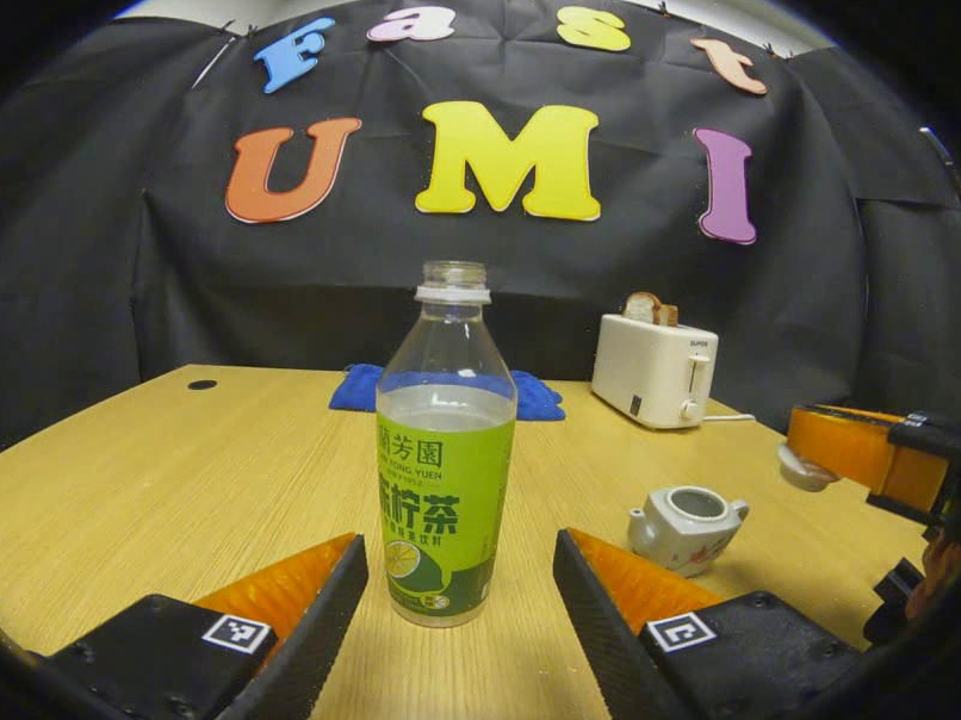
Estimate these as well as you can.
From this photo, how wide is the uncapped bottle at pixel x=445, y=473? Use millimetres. Approx. 51 millimetres
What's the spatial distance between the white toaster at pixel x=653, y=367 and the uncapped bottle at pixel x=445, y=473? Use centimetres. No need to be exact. Approx. 41 centimetres
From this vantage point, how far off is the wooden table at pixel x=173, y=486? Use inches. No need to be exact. Approx. 10 inches
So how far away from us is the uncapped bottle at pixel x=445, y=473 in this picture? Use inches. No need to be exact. Approx. 5 inches
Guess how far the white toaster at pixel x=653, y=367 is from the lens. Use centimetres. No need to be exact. Approx. 44 centimetres
